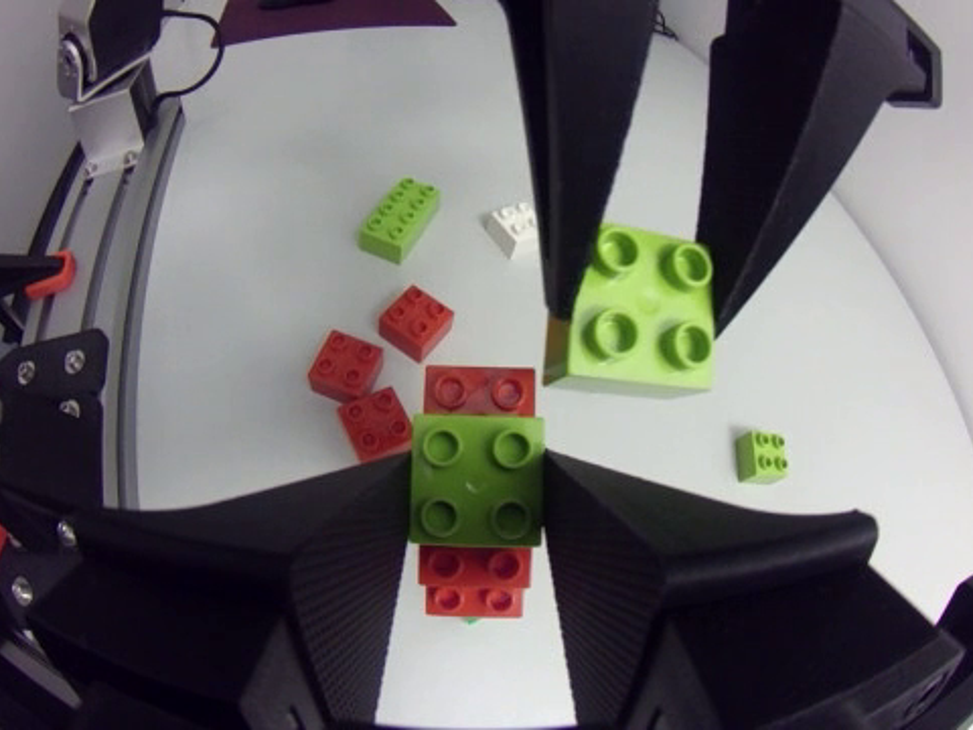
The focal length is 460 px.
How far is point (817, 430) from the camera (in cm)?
29.9
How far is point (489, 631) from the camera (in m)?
0.20
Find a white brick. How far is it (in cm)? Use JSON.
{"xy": [511, 228], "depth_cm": 31.0}
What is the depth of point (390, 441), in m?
0.22
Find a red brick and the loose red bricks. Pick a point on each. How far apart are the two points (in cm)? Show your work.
Red brick: pixel (483, 386), depth ≈ 12.8 cm
Loose red bricks: pixel (376, 424), depth ≈ 22.1 cm
Offset in the image plane ≈ 6.0 cm
Depth offset = 22.1 - 12.8 = 9.3 cm
Distance = sqrt(offset in the image plane^2 + depth offset^2) = sqrt(6.0^2 + 9.3^2) = 11.1 cm
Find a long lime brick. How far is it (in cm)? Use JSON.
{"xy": [402, 217], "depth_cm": 29.2}
